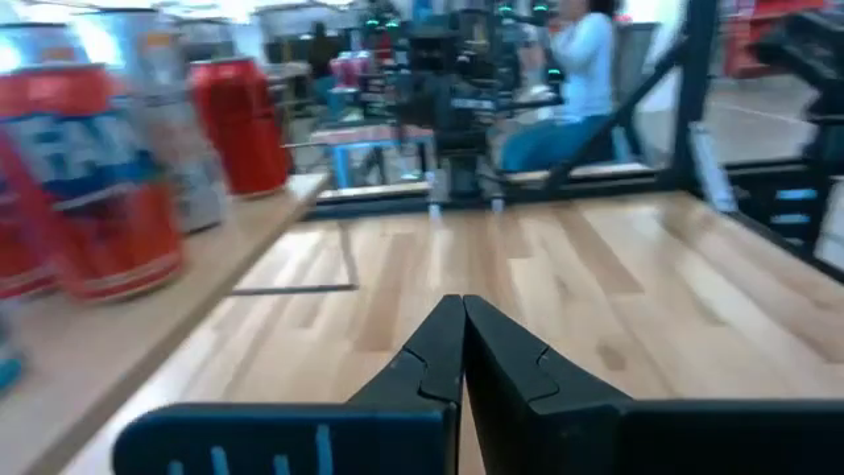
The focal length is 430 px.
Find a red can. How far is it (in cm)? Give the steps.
Pixel: (230, 85)
Edges: (222, 59), (260, 194)
Apparent size = sqrt((260 - 222)^2 + (194 - 59)^2) = 140 px
Actual size: about 11.8 cm
Depth = focal length * actual size / apparent size = 430 * 11.8 / 140 = 36.2 cm
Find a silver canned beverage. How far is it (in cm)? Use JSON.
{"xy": [127, 34], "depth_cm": 27.4}
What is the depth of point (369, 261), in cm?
59.1
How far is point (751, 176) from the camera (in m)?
0.696
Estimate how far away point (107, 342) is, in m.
0.199
